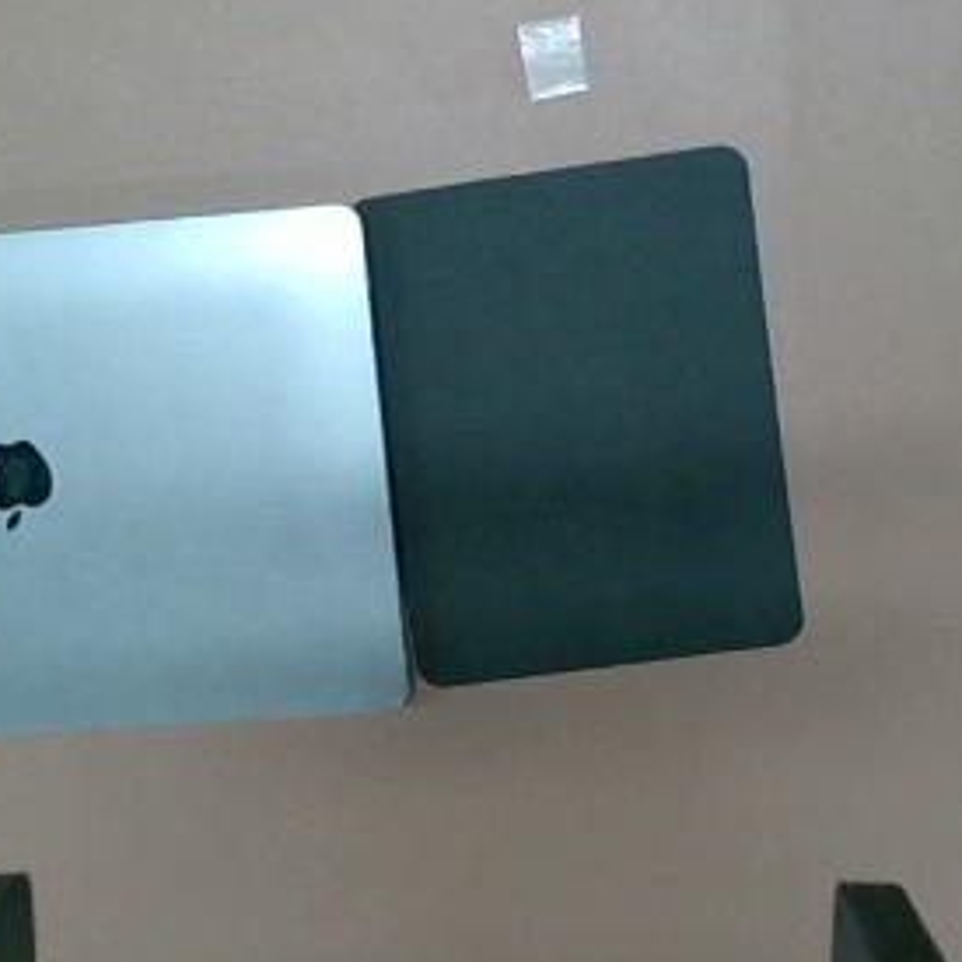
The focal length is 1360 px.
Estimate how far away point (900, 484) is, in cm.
55.4
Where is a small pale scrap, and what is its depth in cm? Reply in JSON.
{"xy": [554, 54], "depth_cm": 53.5}
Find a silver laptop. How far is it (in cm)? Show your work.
Location: (8, 481)
Endpoints: (2, 234), (45, 729)
Size in pixels = sqrt((45 - 2)^2 + (729 - 234)^2) = 497 px
True size ≈ 20.6 cm
Distance from the camera = focal length * true size / size in pixels = 1360 * 20.6 / 497 = 56.4 cm
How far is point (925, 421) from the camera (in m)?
0.550
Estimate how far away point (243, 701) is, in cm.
56.2
